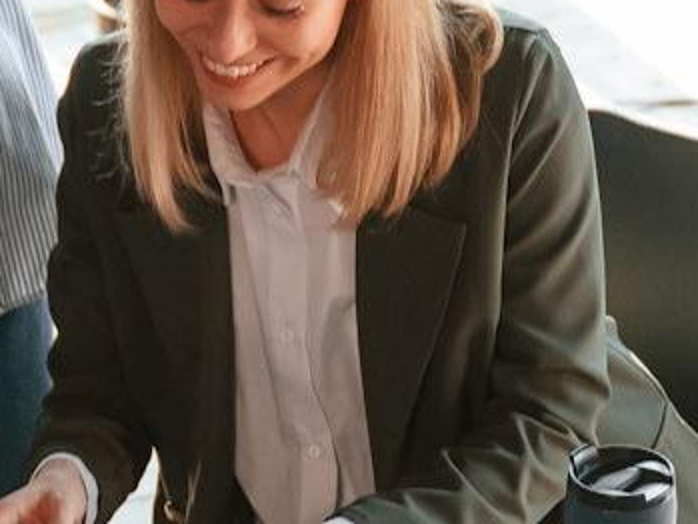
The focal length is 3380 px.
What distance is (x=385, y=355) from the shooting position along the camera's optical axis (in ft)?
8.48

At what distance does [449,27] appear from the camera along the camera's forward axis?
2.53 m

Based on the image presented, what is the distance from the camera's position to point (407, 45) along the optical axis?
8.09ft

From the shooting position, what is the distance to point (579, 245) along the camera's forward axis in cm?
258

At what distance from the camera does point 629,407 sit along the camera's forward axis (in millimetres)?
2642

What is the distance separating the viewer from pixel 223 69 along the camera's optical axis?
245 cm

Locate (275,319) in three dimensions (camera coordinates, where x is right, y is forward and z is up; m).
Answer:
(-0.06, 2.62, -0.04)

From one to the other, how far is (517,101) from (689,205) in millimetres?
281

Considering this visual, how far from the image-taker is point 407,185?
2.51 metres

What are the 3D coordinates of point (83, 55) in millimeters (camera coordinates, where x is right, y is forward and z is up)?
(-210, 2669, 163)

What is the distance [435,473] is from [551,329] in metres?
0.14

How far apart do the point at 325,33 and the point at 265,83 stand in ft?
0.19

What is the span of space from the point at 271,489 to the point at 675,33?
2902 mm

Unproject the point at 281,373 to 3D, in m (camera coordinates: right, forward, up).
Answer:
(-0.05, 2.65, -0.09)

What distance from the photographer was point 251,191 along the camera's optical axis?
258 centimetres

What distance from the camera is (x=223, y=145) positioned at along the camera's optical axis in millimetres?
2568

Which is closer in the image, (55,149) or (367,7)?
(367,7)

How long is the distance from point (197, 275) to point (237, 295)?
37mm

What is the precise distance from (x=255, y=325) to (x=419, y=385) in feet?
0.45
